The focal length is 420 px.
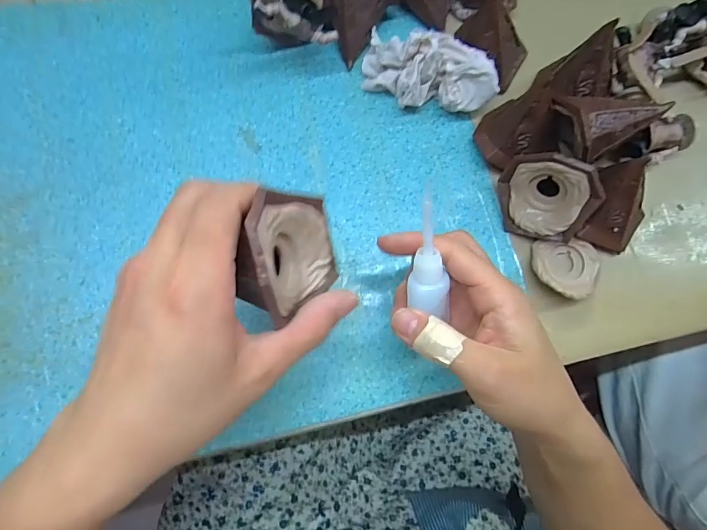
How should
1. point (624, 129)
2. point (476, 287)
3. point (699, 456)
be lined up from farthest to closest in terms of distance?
point (699, 456) > point (624, 129) > point (476, 287)

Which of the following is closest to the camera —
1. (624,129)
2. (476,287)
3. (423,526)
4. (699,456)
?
(476,287)

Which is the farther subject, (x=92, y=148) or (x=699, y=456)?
(x=699, y=456)

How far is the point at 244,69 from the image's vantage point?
34.9 centimetres

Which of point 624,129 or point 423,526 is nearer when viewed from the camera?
point 624,129

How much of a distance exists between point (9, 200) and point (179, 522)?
30.5 cm

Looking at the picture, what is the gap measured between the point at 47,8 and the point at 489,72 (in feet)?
1.214

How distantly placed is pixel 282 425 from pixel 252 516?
0.126 metres

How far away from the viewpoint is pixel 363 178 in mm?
331

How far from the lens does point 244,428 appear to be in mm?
284

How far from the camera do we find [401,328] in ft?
0.763

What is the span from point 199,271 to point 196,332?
2.3cm

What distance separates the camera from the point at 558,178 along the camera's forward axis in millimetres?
294

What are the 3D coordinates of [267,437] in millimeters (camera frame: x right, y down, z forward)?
(-59, 118, 285)

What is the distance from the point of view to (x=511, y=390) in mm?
213

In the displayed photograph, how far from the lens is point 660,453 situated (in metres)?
0.478

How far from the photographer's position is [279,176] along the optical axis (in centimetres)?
32.7

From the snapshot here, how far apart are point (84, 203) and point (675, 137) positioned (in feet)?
1.480

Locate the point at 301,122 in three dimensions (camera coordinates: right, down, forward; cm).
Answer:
(-4.2, -11.6, 34.0)

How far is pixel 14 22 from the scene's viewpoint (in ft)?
1.139

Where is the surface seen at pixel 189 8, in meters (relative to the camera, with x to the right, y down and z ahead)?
(-0.141, -0.221, 0.358)

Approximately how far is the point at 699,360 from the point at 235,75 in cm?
55.7

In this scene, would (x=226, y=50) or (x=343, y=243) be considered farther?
(x=226, y=50)
